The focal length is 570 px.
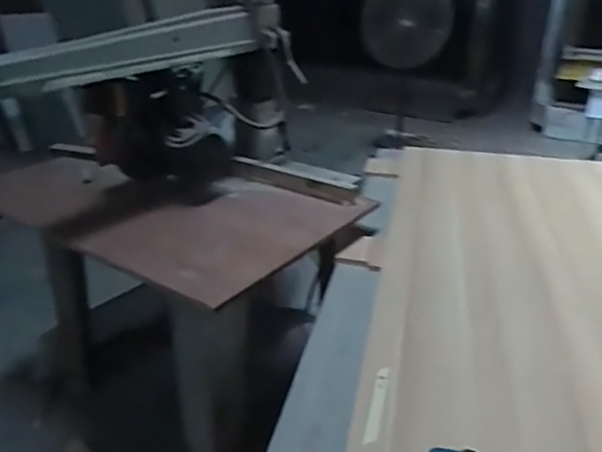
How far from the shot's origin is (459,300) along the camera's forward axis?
4.643 feet

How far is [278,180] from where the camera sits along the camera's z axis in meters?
1.862

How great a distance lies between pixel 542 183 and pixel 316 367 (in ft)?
4.793

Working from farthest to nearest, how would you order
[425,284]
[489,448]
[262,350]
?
[262,350] > [425,284] > [489,448]

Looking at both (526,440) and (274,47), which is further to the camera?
(274,47)

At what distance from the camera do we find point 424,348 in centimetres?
120.9

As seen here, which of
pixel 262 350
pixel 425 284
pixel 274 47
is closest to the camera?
pixel 425 284

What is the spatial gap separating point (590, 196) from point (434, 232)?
0.682 meters

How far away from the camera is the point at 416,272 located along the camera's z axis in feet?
5.060

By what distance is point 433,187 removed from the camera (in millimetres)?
2259

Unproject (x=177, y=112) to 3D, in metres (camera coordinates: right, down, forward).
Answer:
(-0.392, -0.360, 1.787)

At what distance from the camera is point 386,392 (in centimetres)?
108.4

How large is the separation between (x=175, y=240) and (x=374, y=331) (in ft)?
1.928

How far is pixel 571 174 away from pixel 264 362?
1.447m

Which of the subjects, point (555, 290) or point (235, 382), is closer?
point (555, 290)

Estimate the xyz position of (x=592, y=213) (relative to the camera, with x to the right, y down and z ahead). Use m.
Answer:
(0.953, -0.041, 1.963)

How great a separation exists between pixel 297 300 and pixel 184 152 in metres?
0.931

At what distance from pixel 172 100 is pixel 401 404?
1.140m

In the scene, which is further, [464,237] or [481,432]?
[464,237]

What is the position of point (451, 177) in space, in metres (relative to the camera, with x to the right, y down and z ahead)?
(0.609, -0.196, 2.389)

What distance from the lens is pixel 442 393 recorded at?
3.545ft

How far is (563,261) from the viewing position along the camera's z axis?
5.424ft

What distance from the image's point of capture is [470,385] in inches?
43.40
